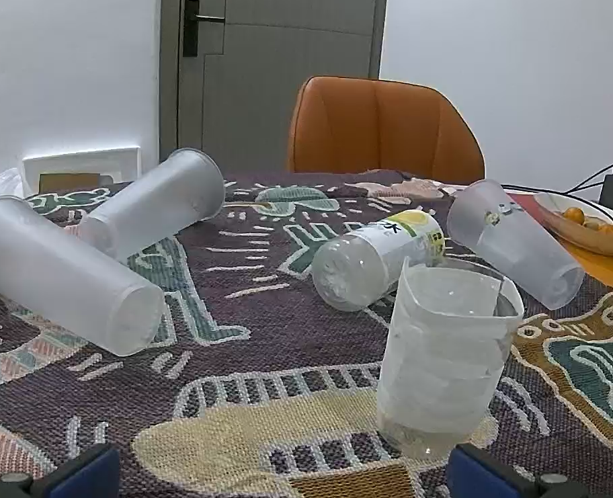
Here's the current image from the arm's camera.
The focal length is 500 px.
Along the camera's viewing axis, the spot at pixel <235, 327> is 38.1 centimetres out.
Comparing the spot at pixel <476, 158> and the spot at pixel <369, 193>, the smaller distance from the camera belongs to the spot at pixel <369, 193>.
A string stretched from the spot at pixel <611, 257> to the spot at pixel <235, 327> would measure 59.1 centimetres.
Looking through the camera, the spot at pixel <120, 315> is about 31.1 centimetres away.
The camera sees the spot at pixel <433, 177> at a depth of 113.8 centimetres.
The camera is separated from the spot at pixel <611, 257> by 65.9 centimetres.
